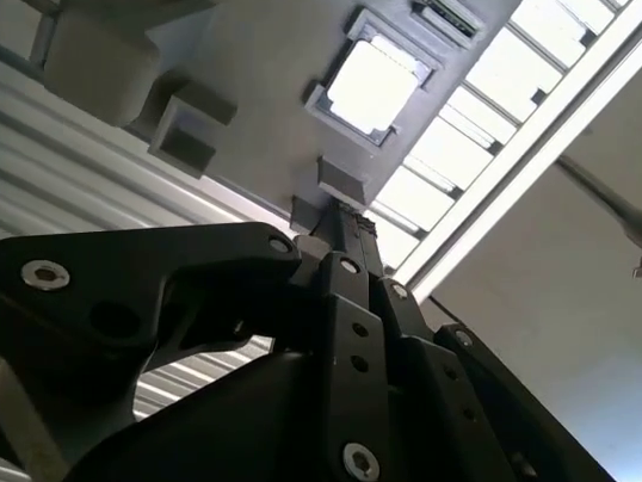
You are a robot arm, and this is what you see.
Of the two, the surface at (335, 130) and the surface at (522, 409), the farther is the surface at (335, 130).
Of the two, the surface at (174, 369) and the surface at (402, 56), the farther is the surface at (174, 369).
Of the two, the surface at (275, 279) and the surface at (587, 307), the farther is the surface at (587, 307).
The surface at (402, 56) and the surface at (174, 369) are 12.5 inches apart.
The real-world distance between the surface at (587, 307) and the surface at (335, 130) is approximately 56.7 inches.
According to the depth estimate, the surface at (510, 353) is 60.9 inches from the camera.
